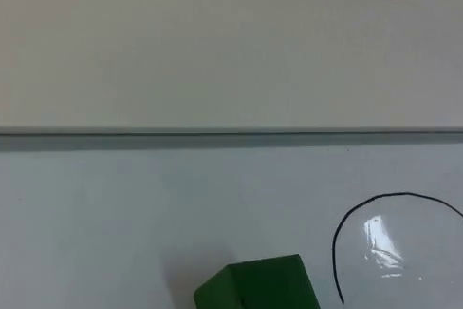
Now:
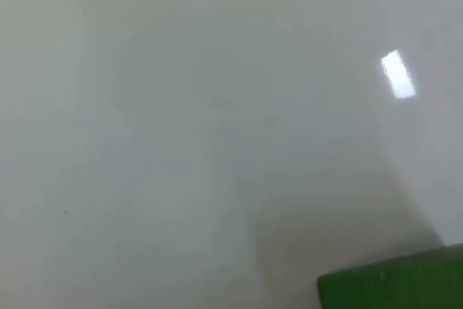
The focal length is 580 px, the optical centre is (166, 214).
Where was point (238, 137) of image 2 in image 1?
[214, 239]
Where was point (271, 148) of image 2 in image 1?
[228, 245]
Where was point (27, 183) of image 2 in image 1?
[132, 249]
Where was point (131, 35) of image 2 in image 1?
[172, 198]
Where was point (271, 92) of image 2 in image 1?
[229, 223]
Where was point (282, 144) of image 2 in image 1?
[233, 244]
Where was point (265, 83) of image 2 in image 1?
[226, 219]
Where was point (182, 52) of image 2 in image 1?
[192, 206]
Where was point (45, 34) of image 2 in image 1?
[140, 197]
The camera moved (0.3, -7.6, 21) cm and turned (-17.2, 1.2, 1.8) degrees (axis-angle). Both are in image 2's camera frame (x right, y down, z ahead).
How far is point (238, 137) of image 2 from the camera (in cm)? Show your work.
Match in image 1: (214, 239)
Lens distortion: small
Without the rotation = (214, 239) rotated by (17.2, -1.2, -1.8) degrees = (201, 60)
Disparity in y = 60 − 137 = -77 px
Pixels from centre = 60 − 214 = -154 px
Depth = (focal length × move down − pixels from centre × move ahead) / disparity = (580 × (-7.6) − (-154) × 21) / (-77) = (-4408 − (-3234)) / (-77) = -1174 / (-77) = 15.2 cm
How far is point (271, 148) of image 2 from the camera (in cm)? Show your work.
Match in image 1: (228, 245)
Lens distortion: small
Without the rotation = (228, 245) rotated by (17.2, -1.2, -1.8) degrees = (215, 66)
Disparity in y = 66 − 148 = -82 px
Pixels from centre = 66 − 214 = -148 px
Depth = (focal length × move down − pixels from centre × move ahead) / disparity = (580 × (-7.6) − (-148) × 21) / (-82) = (-4408 − (-3108)) / (-82) = -1300 / (-82) = 15.9 cm
